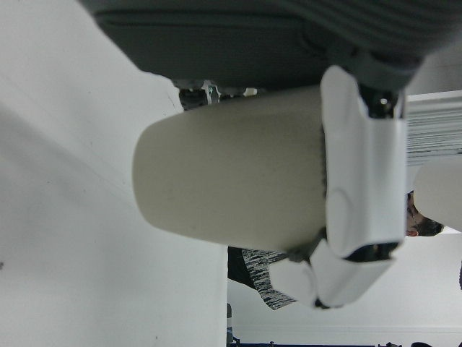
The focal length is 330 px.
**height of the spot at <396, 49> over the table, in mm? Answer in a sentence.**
It's 278 mm up.

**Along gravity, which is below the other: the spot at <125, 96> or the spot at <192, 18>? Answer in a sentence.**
It's the spot at <125, 96>.

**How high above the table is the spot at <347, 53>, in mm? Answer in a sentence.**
It's 271 mm up.

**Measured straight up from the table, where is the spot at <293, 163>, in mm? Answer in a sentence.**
Its height is 258 mm.

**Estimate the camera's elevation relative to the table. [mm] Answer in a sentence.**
It's 258 mm up.

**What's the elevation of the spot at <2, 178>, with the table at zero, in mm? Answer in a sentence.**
It's 0 mm up.

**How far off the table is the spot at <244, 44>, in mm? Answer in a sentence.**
It's 249 mm up.

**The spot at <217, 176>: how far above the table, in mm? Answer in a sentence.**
It's 233 mm up.

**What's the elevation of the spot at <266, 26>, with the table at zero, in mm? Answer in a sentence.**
Its height is 255 mm.

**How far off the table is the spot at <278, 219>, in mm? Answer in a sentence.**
Its height is 253 mm.

